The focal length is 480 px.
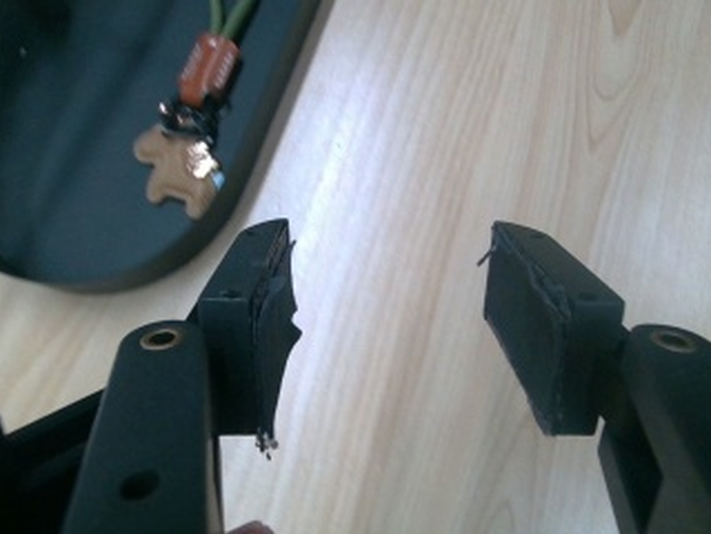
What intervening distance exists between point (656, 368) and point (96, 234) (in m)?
0.254

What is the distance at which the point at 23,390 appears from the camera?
233 mm

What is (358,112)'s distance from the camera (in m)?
0.260

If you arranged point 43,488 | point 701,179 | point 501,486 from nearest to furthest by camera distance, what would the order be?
point 43,488, point 501,486, point 701,179

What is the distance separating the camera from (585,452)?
217 mm

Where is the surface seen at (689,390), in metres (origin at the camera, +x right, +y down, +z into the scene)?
(0.044, 0.016, 0.063)

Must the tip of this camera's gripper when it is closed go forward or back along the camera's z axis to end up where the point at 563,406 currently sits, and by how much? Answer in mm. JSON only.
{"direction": "back", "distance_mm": 26}

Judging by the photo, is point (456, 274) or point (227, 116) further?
point (227, 116)

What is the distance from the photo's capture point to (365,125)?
258 mm

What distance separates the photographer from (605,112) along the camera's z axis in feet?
0.835

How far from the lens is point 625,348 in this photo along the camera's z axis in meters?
0.075

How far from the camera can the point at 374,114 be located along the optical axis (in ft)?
0.850

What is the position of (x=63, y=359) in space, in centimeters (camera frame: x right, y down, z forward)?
(-14.3, 4.5, 23.6)

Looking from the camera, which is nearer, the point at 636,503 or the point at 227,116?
the point at 636,503

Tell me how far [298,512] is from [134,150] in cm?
20.1

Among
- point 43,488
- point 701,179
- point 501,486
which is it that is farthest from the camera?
point 701,179

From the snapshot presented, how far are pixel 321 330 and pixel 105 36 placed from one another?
210 mm

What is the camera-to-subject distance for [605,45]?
0.866 feet

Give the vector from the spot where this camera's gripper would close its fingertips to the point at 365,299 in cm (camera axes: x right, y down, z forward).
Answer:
(-0.1, 2.0, 12.9)

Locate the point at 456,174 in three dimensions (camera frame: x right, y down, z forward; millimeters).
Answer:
(52, -48, 249)

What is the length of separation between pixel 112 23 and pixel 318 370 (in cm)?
23.1

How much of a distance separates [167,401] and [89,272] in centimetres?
21.2

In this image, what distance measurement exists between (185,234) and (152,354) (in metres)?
0.156

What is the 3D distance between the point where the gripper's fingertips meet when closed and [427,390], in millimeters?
137

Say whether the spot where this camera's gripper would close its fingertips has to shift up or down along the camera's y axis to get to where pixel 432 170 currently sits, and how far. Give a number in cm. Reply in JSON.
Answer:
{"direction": "up", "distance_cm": 4.6}

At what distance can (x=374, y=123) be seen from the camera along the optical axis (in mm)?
258

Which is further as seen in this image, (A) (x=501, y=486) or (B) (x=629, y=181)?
(B) (x=629, y=181)
